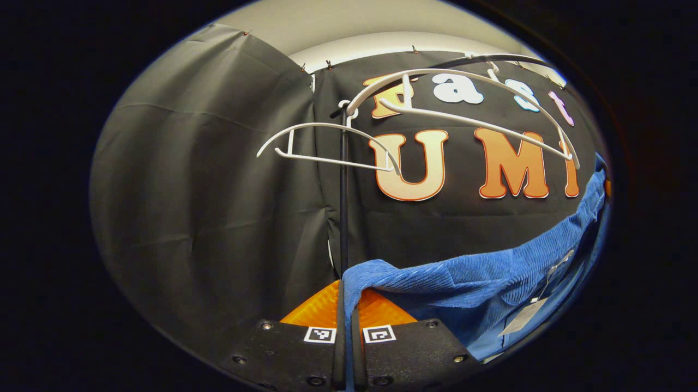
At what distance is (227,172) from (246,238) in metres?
0.256

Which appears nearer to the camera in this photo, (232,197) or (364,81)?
(232,197)

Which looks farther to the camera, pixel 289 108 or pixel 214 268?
pixel 289 108

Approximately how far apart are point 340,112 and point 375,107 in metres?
0.385

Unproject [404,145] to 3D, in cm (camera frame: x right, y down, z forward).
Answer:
(23.3, -25.0, 66.0)

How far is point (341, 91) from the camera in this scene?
0.796m

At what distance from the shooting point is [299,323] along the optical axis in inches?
2.76

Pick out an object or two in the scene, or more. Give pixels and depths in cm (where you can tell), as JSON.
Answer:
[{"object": "pale tag", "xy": [524, 316]}, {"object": "dark upright pole", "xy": [343, 217]}, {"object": "black cloth wall", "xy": [217, 217], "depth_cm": 41.2}, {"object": "blue garment", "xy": [480, 277]}]

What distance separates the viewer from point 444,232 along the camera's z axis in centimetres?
62.0

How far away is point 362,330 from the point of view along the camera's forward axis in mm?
64

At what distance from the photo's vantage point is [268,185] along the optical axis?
60.7 centimetres

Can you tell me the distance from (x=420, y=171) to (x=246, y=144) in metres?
0.670

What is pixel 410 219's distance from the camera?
678 mm

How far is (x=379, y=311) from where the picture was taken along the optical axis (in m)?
0.085

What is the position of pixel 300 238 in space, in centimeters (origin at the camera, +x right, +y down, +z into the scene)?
(-20.7, 19.7, 71.5)

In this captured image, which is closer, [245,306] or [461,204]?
[245,306]

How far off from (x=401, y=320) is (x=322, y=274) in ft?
2.689

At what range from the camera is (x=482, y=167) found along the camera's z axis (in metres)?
0.535
